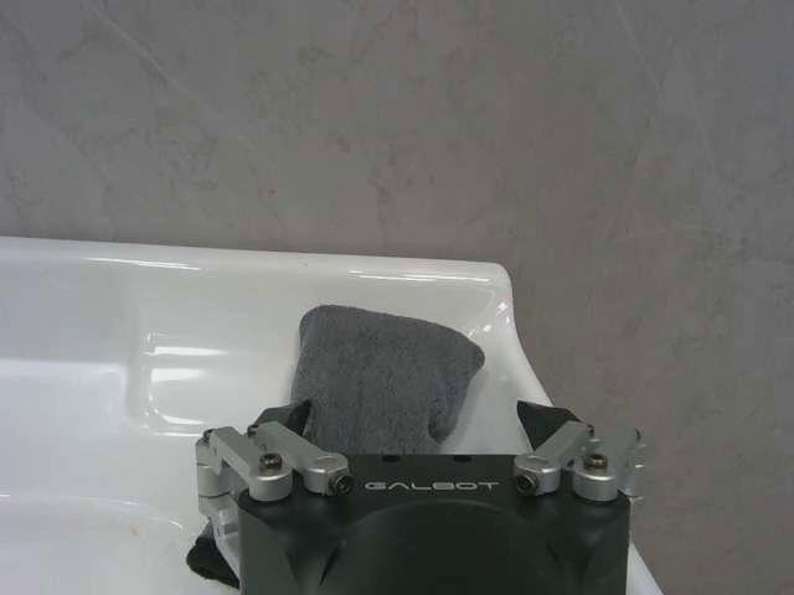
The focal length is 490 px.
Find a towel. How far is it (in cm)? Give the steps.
Location: (382, 376)
Edges: (296, 371), (464, 402)
Size in pixels = √((464 − 296)² + (402 − 371)²) = 171 px
Actual size ≈ 8.4 cm
Depth = focal length × actual size ÷ size in pixels = 490 × 8.4 ÷ 171 = 24.1 cm
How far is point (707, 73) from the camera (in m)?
0.28
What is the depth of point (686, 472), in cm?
47.2
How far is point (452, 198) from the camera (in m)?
0.30
